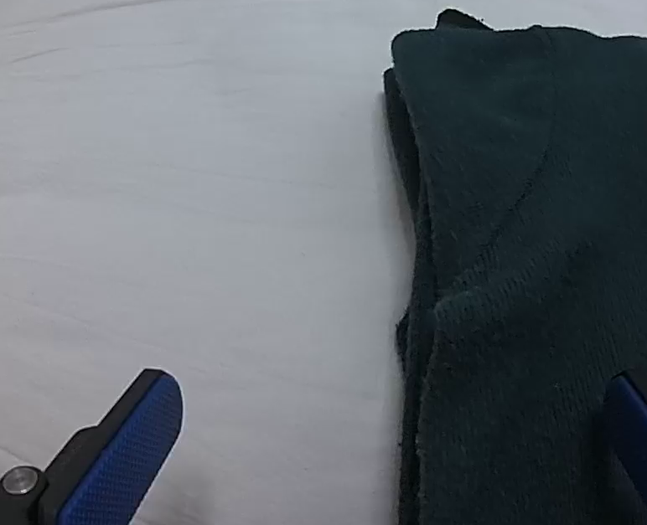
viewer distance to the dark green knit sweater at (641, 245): 14 centimeters
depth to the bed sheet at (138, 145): 25 centimeters
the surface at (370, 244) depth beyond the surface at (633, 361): 7 centimeters
